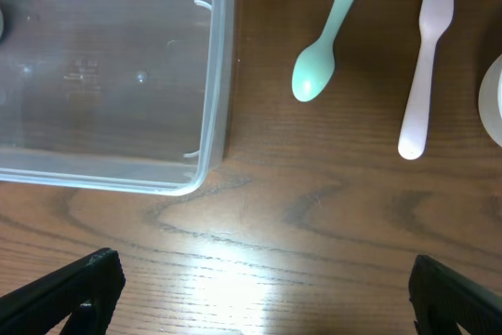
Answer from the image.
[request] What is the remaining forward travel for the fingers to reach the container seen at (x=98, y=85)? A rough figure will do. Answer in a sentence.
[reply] Projected onto the approach axis, the distance from the fingertips to the container seen at (x=98, y=85) comes to 0.22 m.
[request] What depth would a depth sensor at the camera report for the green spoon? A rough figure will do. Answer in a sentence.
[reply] The green spoon appears at a camera distance of 0.26 m.
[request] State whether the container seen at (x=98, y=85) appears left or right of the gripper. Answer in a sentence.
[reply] With respect to the fingers, the container seen at (x=98, y=85) is located on the left.
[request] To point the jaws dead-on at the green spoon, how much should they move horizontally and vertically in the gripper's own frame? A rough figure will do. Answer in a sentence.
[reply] Aligning the claw with the green spoon in the gripper frame takes 0.04 m right and 0.04 m up.
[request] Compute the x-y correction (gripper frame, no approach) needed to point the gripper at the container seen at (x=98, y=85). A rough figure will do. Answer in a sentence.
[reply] In the gripper's own frame, pointing the fingers straight at the container seen at (x=98, y=85) calls for a shift of 0.16 m left and 0.02 m up.
